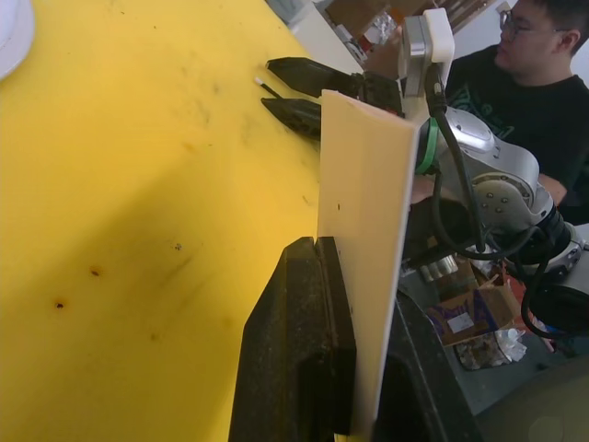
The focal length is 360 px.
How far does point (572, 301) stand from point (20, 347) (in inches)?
14.71

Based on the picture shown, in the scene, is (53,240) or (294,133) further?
(294,133)

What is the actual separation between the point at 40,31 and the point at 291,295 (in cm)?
16.9

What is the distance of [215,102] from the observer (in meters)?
0.22

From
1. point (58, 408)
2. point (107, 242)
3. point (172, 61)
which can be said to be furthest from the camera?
point (172, 61)

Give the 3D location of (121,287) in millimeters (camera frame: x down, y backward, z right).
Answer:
(24, -127, -61)

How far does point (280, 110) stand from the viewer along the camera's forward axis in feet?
0.86

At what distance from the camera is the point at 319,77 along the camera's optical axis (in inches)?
11.93

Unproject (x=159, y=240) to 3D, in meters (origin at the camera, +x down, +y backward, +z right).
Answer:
(0.009, -0.149, -0.055)

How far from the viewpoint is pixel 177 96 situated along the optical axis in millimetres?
200

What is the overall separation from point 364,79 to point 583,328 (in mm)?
281

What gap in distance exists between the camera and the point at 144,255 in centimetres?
14.0

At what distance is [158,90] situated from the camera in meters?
0.19

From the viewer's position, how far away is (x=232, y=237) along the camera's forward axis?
7.06 inches

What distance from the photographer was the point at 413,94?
270mm

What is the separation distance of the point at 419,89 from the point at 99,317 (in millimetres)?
248

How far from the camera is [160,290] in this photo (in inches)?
5.43

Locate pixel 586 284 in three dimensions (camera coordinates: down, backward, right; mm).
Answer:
(54, -298, 244)

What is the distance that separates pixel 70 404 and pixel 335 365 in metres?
0.09

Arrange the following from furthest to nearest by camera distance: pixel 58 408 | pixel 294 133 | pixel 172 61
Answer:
1. pixel 294 133
2. pixel 172 61
3. pixel 58 408

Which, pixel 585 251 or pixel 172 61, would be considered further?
pixel 585 251

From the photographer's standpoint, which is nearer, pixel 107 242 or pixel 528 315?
pixel 107 242

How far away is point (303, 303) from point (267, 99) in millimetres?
223
